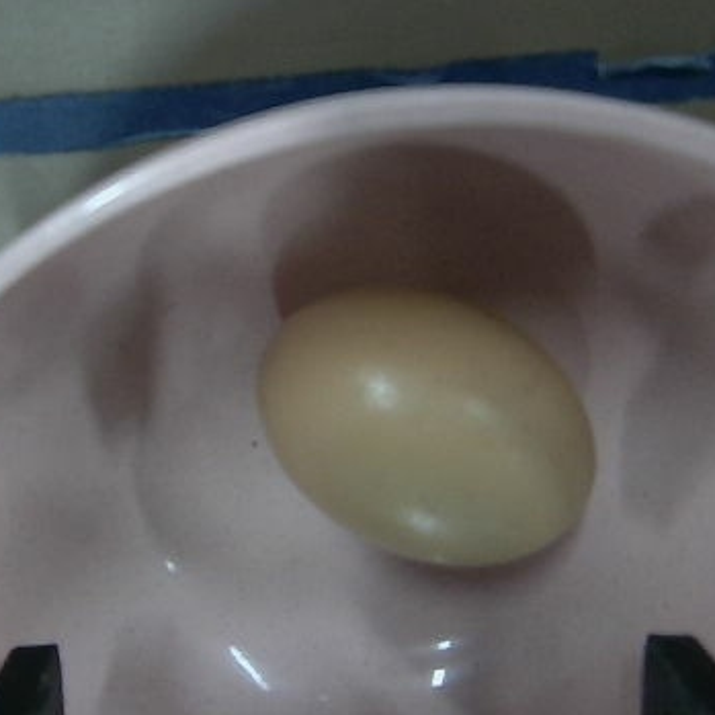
> In a straight line, how far is the egg from the fingertips?
1.9 inches
> Compute the lateral displacement of the pink bowl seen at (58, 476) from the center of the fingertips.
Left: 1.9 inches
> What is the up/down distance the TCP must travel in the tool frame to align with the pink bowl?
Up: 1.2 inches
